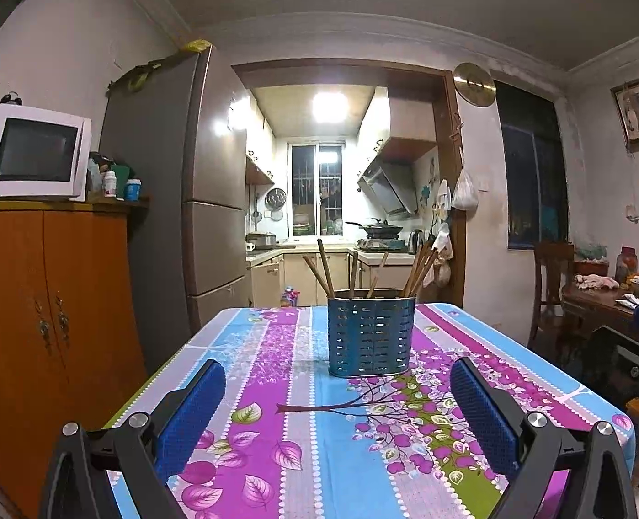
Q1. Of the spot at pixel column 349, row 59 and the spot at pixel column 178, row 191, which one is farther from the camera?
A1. the spot at pixel column 349, row 59

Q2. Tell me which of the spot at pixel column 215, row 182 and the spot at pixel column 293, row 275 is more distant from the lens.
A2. the spot at pixel column 293, row 275

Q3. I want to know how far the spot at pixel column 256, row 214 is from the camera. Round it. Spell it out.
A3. three hundred seventy-two centimetres

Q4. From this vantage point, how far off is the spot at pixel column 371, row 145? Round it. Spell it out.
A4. two hundred fifty centimetres

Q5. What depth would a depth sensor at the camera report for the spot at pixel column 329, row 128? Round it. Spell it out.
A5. three hundred thirty-seven centimetres

